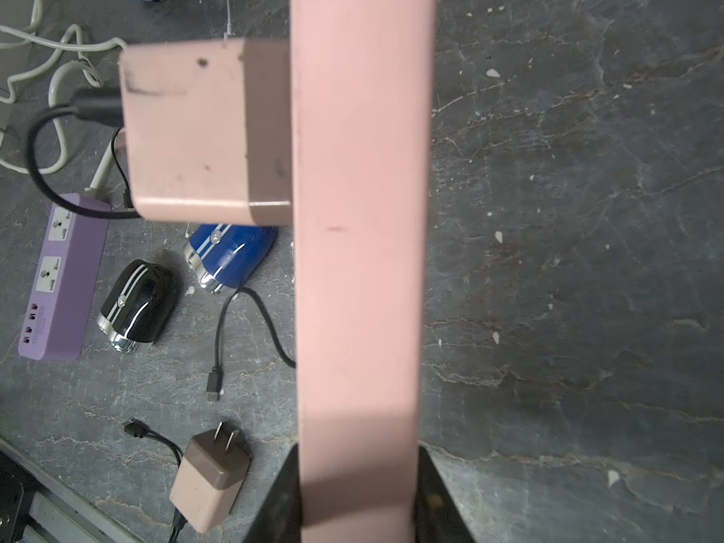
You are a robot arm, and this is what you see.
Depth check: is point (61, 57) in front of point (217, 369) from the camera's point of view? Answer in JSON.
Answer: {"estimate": false}
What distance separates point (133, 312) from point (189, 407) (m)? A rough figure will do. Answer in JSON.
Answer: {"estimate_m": 0.09}
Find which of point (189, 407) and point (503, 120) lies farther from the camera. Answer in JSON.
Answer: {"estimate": "point (189, 407)"}
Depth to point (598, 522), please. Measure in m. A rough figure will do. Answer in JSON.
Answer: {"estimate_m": 0.16}
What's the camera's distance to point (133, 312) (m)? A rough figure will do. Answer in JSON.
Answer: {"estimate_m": 0.27}
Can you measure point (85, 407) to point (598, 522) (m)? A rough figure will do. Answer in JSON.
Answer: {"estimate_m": 0.42}
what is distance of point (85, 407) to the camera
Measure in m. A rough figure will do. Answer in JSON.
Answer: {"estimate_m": 0.31}
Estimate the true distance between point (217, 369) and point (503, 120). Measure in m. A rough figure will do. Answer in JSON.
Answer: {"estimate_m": 0.27}
